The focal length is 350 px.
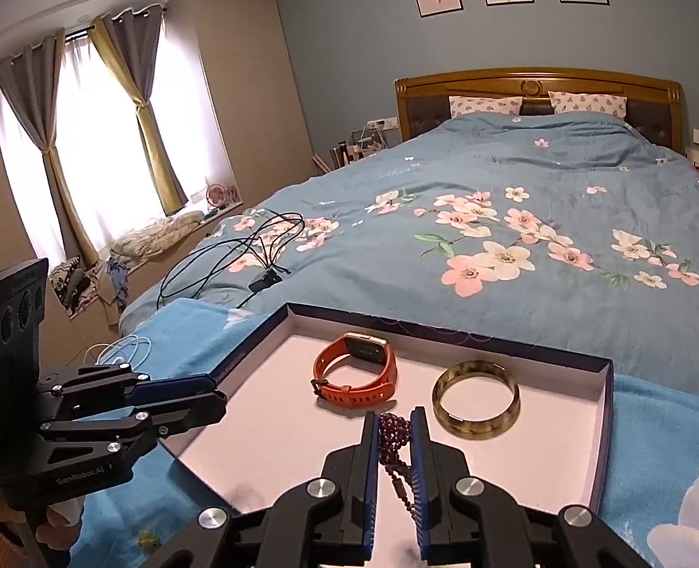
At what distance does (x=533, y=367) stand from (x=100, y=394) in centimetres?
29.5

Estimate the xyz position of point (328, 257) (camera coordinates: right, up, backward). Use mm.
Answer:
(-37, 48, -625)

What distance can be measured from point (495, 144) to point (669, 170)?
0.743m

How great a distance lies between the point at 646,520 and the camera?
10.6cm

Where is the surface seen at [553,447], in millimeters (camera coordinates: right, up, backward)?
(126, -99, -173)

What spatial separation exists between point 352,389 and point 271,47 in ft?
9.872

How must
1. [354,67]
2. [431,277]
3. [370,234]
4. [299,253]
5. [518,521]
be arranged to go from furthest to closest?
1. [354,67]
2. [299,253]
3. [370,234]
4. [431,277]
5. [518,521]

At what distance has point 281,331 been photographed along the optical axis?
34.9cm

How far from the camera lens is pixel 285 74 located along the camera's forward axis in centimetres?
252.6

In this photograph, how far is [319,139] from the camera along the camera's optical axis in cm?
283.0

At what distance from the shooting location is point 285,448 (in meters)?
0.234

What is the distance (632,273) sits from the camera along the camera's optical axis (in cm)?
43.7

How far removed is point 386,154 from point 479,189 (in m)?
0.885

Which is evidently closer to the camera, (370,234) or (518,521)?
(518,521)

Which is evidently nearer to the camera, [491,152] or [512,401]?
[512,401]

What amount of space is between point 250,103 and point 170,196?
897mm

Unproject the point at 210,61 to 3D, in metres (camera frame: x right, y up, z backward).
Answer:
(-1.032, 1.618, -2.009)

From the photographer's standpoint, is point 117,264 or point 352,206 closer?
point 352,206

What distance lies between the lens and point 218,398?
0.184 m

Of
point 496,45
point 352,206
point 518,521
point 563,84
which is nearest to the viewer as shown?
point 518,521

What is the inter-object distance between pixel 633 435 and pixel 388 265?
420 millimetres

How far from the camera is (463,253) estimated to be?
51.4cm

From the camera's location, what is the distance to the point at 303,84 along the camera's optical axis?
2.606 meters
